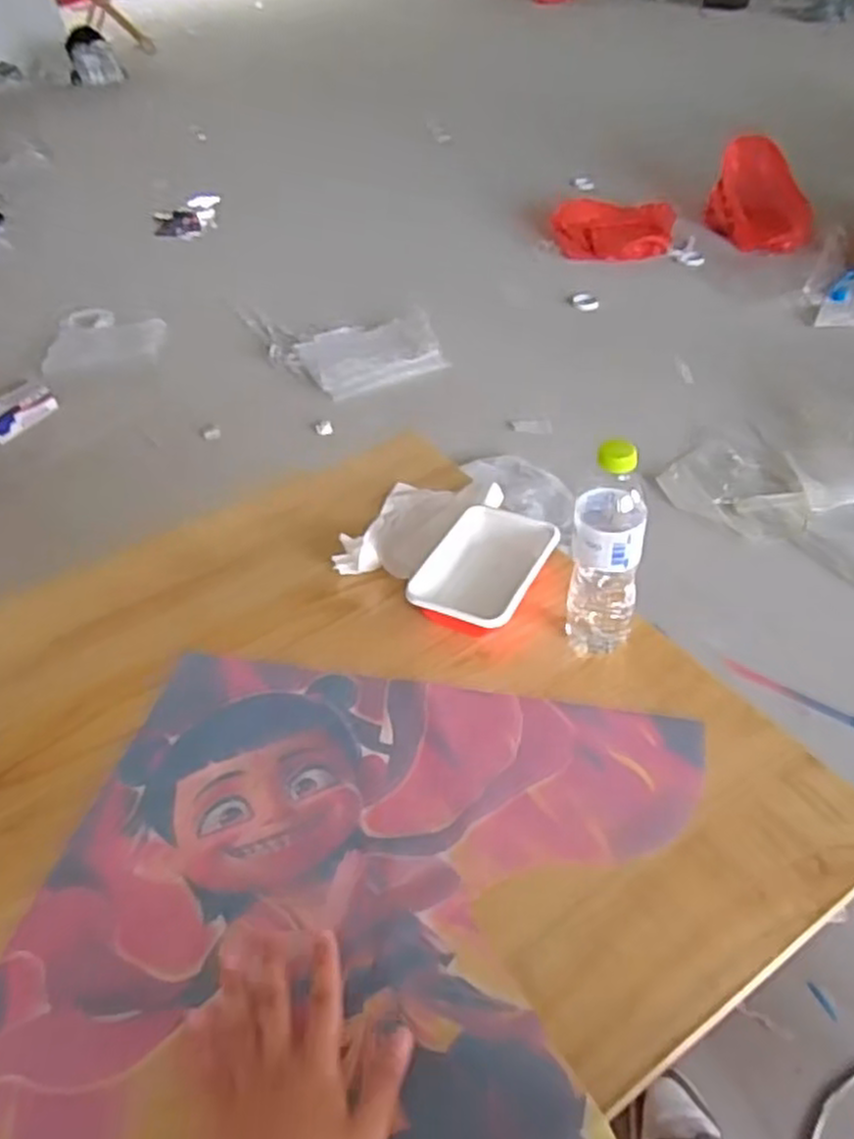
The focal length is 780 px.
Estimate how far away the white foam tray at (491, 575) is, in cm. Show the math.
Endpoints: (515, 513), (447, 620)
Real span ≈ 14.4 cm
Span in pixels = √((515 − 447)² + (620 − 513)²) = 127 px
Distance from the camera = focal length × real span / span in pixels = 780 × 14.4 / 127 = 88.4 cm
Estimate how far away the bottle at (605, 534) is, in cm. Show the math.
Endpoints: (615, 439), (601, 653)
Real span ≈ 21.0 cm
Span in pixels = √((615 − 601)² + (653 − 439)²) = 214 px
Distance from the camera = focal length × real span / span in pixels = 780 × 21.0 / 214 = 76.5 cm
